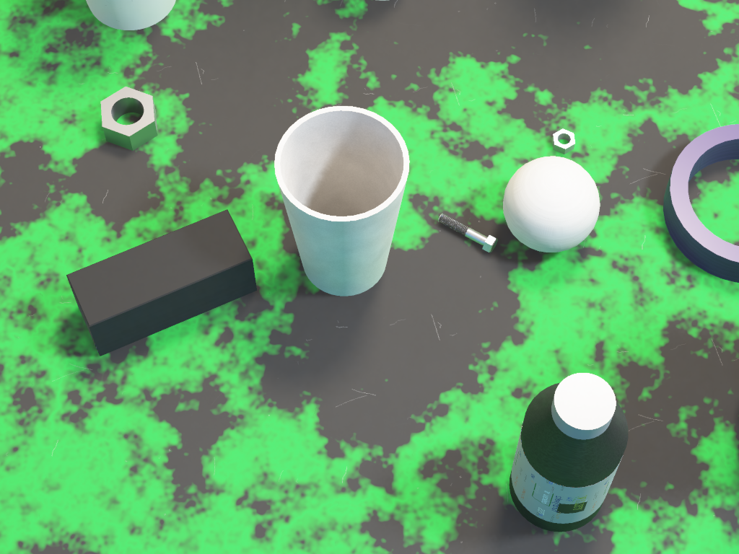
Query: Estimate how far from the lens the bottle at x=568, y=453 is. Tell me briefly.
Result: About 30.2 in from the camera.
Query: Straight-line distance, the bolt at x=470, y=233 to the block at x=163, y=282? Tell me briefly.
Result: roughly 7.4 in
Query: Camera distance of the block at x=163, y=282? Tell me briefly.
Result: 34.4 in from the camera.
Query: How far would I have to move to get from the surface at x=21, y=226 to the bottle at x=568, y=453 in a straight line? Tell me briefly.
Result: ~14.7 in
Query: depth from camera for the ball at x=551, y=204
Tell me briefly.
Result: 34.8 in, roughly.
Query: Camera-to-surface at x=324, y=262 range? Tell me briefly.
Result: The depth is 34.3 in.
Query: Quick one: depth of the surface at x=489, y=312? Tell me briefly.
Result: Looks like 35.9 in.
Query: please estimate depth for the bolt at x=470, y=233
Tell me briefly.
Result: Around 36.5 in.
